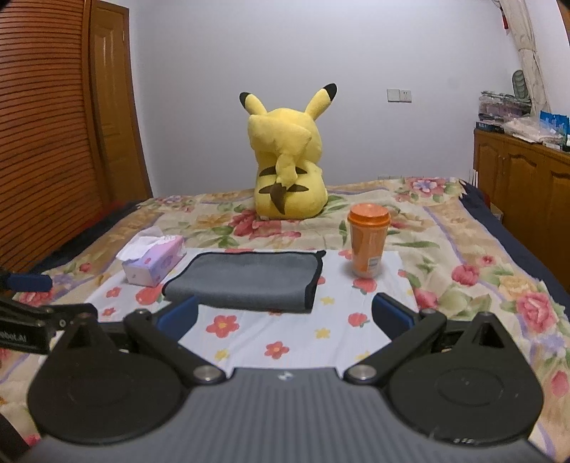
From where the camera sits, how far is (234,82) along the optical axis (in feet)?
5.220

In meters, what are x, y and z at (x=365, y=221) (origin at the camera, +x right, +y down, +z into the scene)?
(0.140, -0.022, 0.453)

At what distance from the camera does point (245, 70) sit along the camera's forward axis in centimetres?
154.4

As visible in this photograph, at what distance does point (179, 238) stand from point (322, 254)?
36.0cm

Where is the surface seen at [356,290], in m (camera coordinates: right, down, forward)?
(0.130, 0.105, 0.474)

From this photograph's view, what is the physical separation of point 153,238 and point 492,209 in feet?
5.750

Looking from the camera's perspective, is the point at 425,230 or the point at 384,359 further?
the point at 425,230

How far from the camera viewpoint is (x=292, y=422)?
41mm

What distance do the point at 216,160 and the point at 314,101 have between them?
3.991 ft

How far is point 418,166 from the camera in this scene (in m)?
1.658

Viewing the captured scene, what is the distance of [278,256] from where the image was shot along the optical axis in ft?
1.959

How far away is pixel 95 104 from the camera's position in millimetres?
801

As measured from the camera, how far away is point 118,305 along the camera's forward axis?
469 mm

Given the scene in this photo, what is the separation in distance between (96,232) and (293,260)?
2.506 feet

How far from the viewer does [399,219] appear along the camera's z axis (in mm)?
765

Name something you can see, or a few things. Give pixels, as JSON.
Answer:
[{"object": "wooden door", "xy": [53, 125]}]

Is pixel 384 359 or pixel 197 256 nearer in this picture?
pixel 384 359

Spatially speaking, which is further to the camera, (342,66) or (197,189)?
(197,189)
